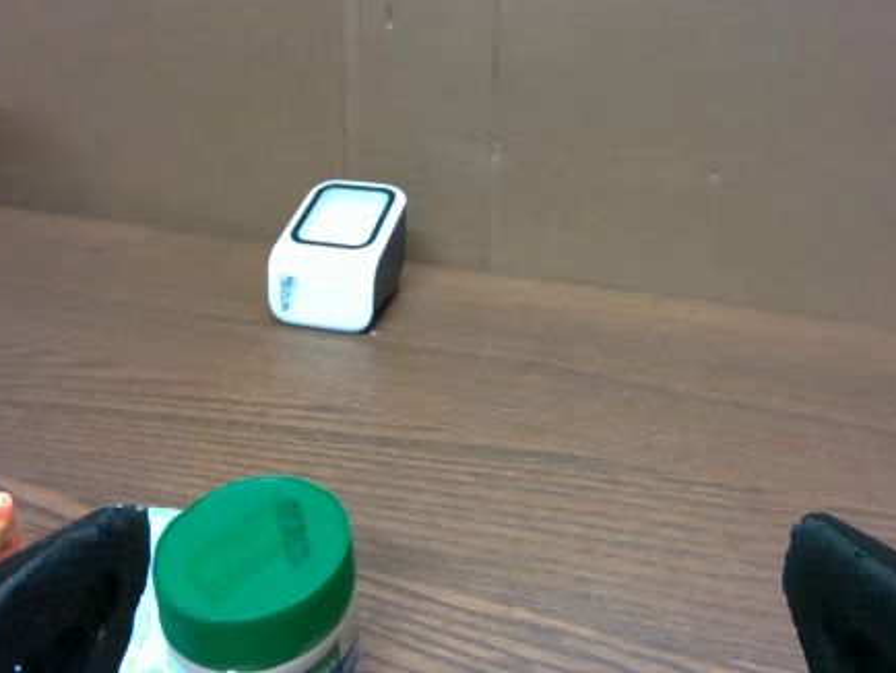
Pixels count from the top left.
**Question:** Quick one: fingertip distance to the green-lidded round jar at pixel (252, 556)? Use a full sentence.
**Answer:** The distance from the fingertips to the green-lidded round jar at pixel (252, 556) is 156 millimeters.

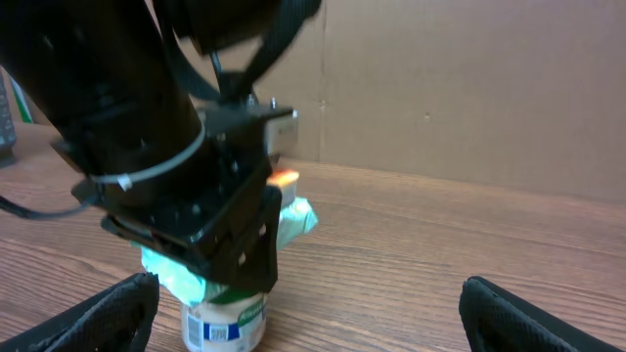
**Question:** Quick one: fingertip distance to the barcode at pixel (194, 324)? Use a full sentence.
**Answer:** The distance from the fingertips to the barcode at pixel (194, 324) is 160 millimeters.

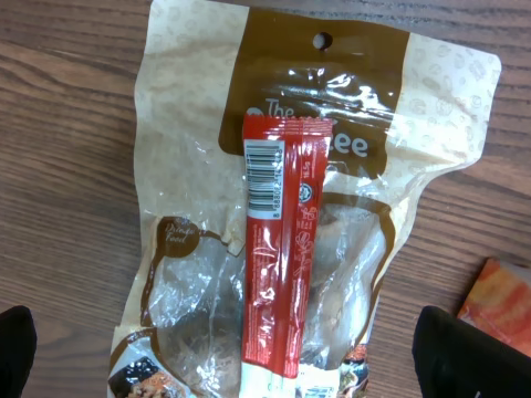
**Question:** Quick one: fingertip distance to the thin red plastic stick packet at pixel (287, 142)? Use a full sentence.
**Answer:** The distance from the fingertips to the thin red plastic stick packet at pixel (287, 142) is 76 millimeters.

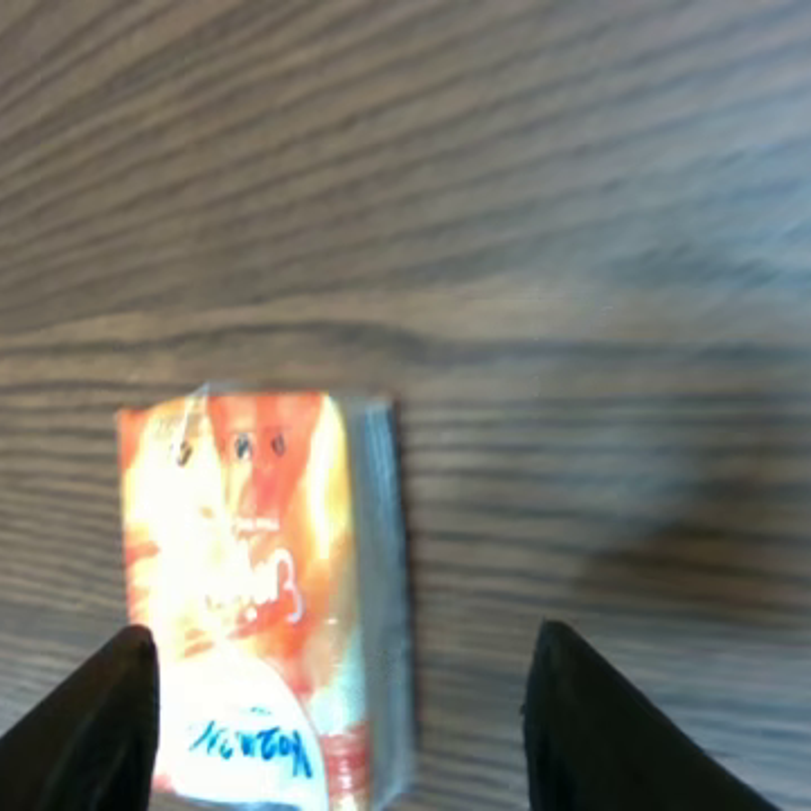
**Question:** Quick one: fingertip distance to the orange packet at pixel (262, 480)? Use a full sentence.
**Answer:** The distance from the fingertips to the orange packet at pixel (262, 480) is 41 millimeters.

